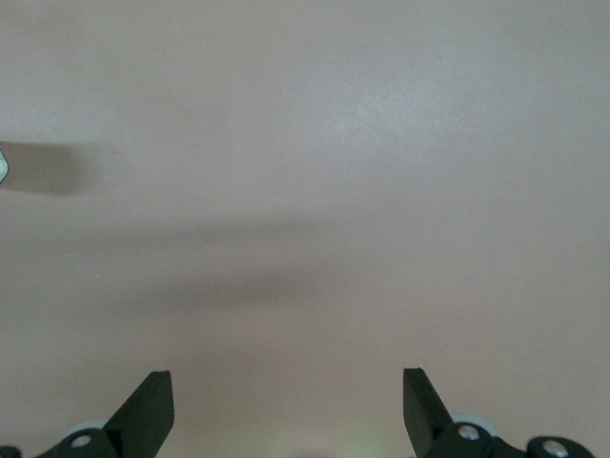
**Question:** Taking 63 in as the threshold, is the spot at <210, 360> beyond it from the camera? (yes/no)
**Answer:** no

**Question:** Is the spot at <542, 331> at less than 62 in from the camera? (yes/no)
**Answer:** yes

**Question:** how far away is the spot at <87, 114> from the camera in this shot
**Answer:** ~24.2 in

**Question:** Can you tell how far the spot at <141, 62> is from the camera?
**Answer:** ~23.4 in

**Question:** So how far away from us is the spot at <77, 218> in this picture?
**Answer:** ~25.4 in

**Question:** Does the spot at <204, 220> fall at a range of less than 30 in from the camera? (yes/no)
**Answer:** yes

